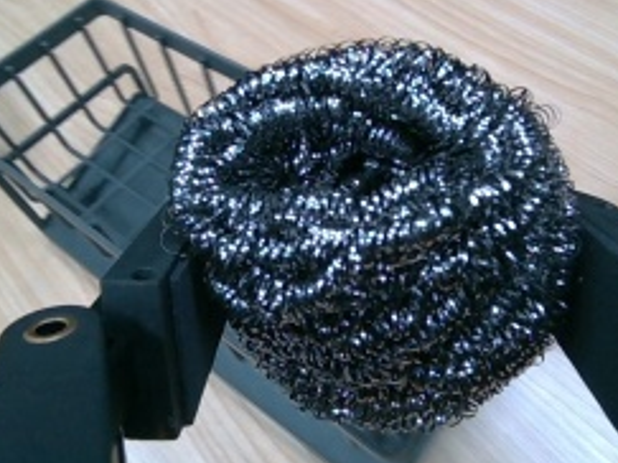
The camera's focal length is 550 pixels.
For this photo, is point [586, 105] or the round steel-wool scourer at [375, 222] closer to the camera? The round steel-wool scourer at [375, 222].
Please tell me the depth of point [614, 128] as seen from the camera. Roughly 309 mm.
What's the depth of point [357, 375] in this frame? Roughly 80 mm.
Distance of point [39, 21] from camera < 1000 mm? Yes.
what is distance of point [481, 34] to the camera Roughly 364 mm.
